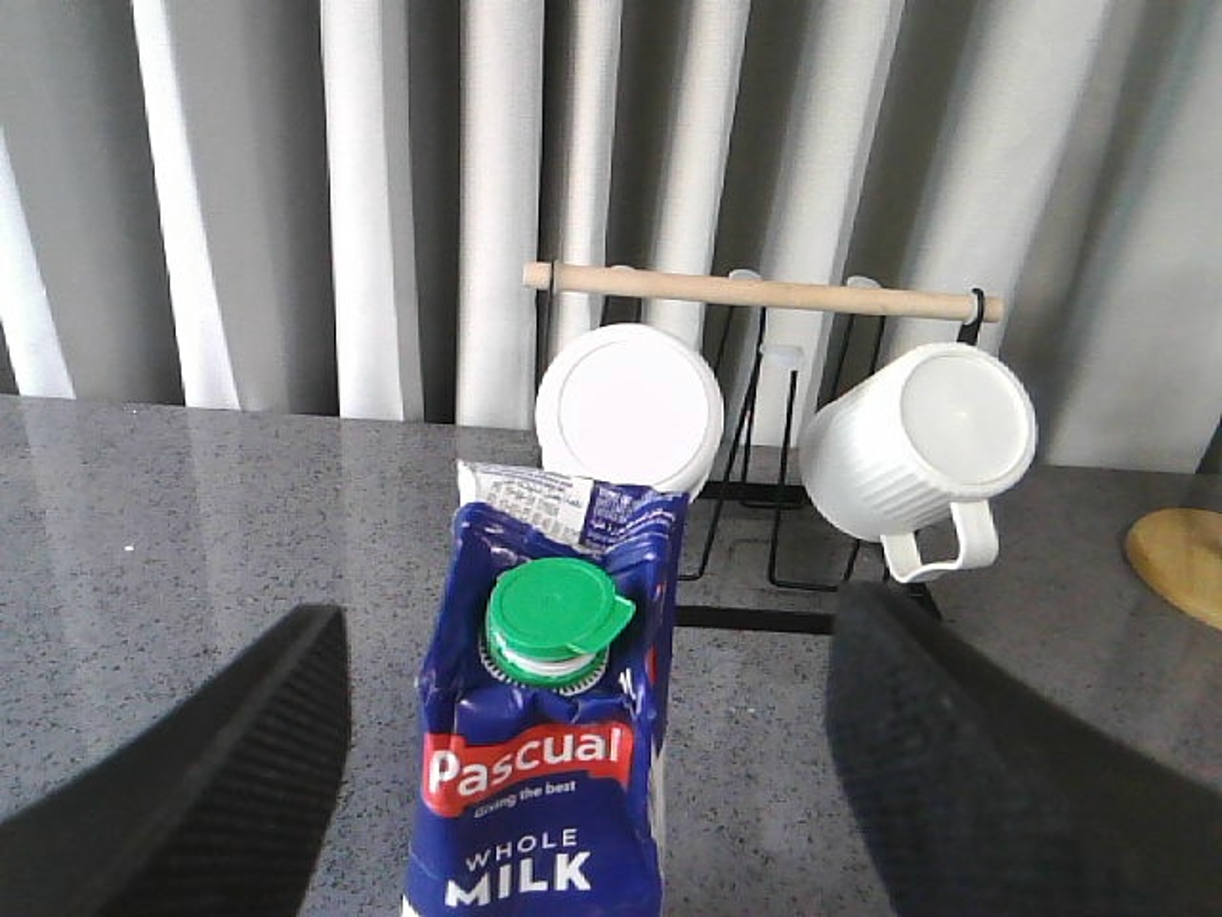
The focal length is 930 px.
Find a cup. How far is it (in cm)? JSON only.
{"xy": [913, 449], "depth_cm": 41.6}
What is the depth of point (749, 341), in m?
0.615
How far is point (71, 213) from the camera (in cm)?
60.2
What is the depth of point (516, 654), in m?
0.214
